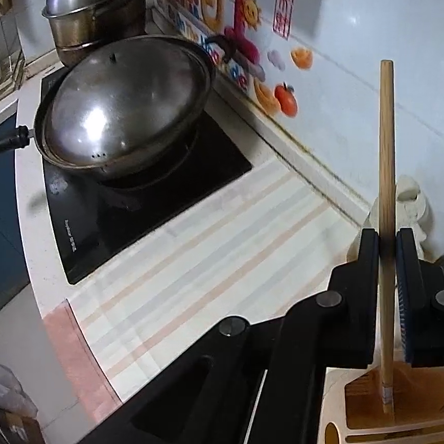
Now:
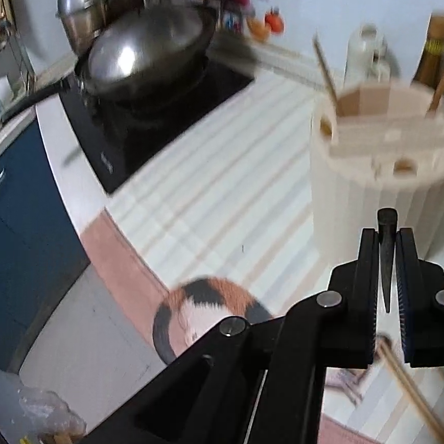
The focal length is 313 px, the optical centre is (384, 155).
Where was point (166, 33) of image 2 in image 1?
[147, 94]
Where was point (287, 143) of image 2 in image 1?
[279, 282]
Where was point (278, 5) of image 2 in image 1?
[293, 83]
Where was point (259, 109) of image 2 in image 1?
[250, 218]
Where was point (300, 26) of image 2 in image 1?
[317, 122]
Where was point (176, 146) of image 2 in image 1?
[146, 246]
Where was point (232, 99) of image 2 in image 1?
[220, 192]
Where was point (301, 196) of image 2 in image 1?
hidden
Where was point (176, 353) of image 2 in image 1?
out of view
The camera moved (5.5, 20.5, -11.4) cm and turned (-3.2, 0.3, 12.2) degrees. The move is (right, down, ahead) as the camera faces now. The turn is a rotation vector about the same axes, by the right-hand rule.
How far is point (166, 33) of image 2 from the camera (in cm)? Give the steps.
Match in image 1: (147, 94)
Lens distortion: too large to triangulate
Depth by eye ≈ 46.2 cm
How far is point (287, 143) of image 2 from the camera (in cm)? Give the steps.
Match in image 1: (279, 282)
Lens distortion: too large to triangulate
Depth by eye ≈ 52.0 cm
